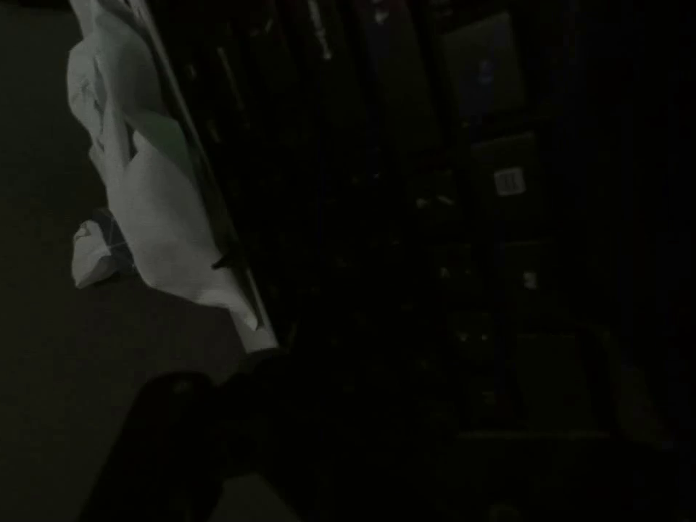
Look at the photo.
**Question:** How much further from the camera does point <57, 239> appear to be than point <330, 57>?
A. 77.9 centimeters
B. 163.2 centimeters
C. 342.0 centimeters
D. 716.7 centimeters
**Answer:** A

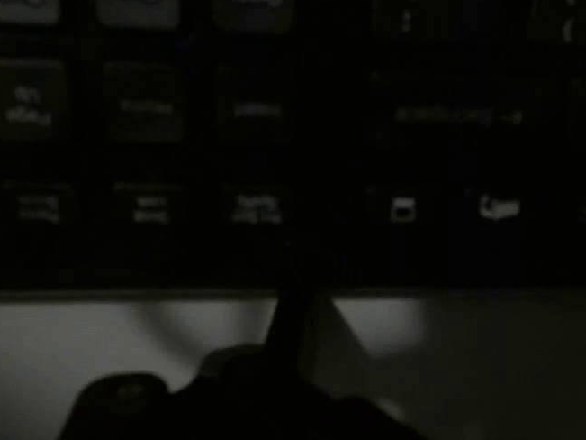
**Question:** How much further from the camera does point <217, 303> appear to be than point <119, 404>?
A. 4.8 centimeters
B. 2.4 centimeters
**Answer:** A

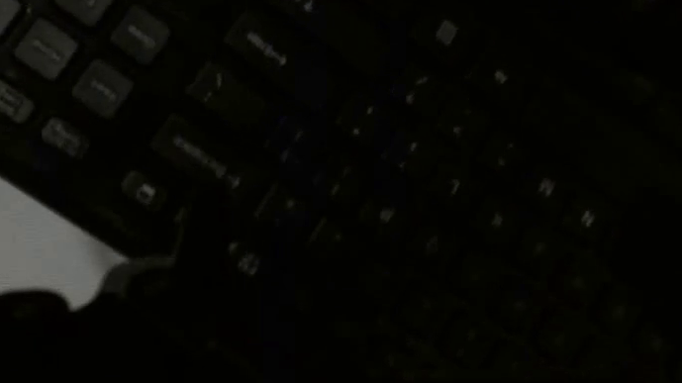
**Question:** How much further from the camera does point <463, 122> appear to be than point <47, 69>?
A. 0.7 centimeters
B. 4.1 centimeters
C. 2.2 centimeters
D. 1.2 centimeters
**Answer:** B

